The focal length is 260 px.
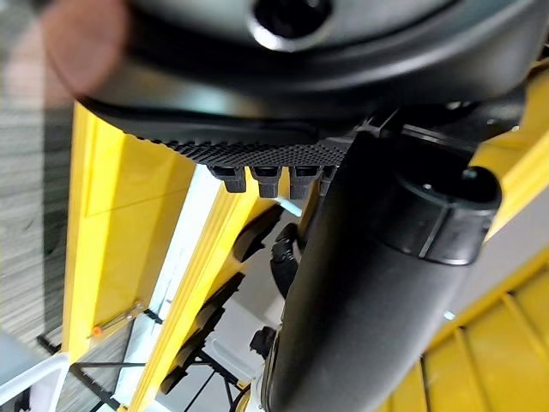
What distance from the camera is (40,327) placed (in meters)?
1.088

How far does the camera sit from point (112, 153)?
679 millimetres

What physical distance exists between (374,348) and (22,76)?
903mm

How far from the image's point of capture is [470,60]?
41 millimetres

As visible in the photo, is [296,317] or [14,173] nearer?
[296,317]

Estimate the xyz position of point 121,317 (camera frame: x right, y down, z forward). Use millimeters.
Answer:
(-771, 473, 1207)

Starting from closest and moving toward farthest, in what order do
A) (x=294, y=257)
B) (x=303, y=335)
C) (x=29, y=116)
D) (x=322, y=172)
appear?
(x=303, y=335)
(x=322, y=172)
(x=294, y=257)
(x=29, y=116)

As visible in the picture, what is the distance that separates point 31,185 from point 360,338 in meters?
1.051

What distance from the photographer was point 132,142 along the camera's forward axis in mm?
713

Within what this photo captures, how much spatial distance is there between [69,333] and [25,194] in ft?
1.794

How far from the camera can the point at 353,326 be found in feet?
0.199

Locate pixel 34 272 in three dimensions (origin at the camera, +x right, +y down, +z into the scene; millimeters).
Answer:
(-911, 206, 926)

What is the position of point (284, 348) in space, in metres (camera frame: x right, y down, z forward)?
(-0.001, 0.043, 0.084)

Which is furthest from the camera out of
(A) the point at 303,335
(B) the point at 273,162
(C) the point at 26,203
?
(C) the point at 26,203

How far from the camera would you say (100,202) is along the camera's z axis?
0.739 metres

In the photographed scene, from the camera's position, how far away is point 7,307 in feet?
2.954

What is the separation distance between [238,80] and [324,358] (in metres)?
0.067

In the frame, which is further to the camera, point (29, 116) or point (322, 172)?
point (29, 116)

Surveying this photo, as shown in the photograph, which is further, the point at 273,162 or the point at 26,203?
the point at 26,203

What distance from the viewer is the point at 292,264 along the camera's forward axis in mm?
320

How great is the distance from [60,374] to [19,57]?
2.346ft

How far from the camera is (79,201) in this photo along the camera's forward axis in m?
0.691

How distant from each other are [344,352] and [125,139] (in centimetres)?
79.8
